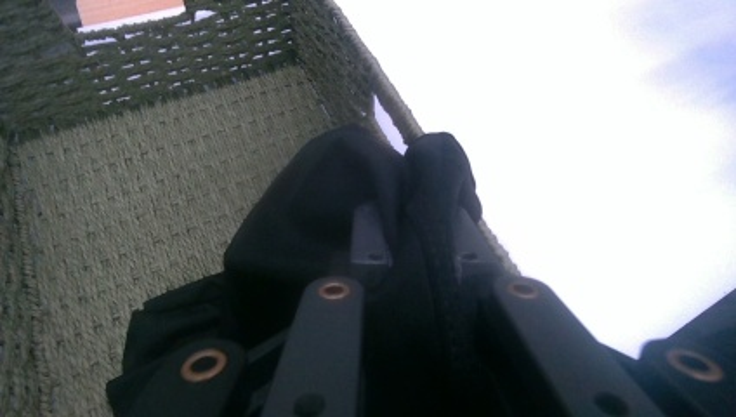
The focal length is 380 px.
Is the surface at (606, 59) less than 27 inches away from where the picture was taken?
Yep.
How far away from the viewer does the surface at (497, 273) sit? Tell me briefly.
The depth is 3.3 inches.
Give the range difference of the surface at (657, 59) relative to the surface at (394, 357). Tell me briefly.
The surface at (657, 59) sits 14.3 inches further back.
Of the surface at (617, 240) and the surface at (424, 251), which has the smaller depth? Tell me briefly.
The surface at (424, 251), it seems.
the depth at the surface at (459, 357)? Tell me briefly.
It's 3.0 inches away.
